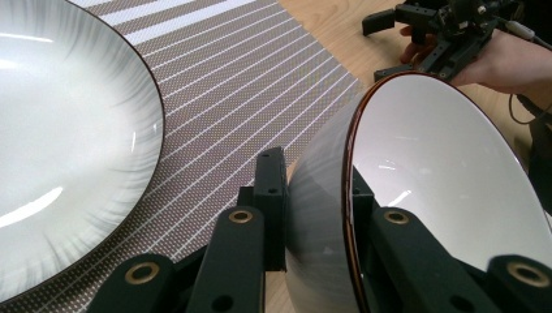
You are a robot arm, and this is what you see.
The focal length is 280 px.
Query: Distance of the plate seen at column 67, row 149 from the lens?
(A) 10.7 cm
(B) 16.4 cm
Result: B
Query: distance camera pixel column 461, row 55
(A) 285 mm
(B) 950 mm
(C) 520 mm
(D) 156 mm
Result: A
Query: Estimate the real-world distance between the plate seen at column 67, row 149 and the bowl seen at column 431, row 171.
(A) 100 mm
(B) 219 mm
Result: B
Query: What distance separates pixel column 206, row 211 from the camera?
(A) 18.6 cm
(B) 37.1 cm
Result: A
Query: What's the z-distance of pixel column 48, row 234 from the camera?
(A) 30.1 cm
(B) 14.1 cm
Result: B
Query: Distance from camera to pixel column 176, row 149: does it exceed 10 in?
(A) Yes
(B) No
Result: B
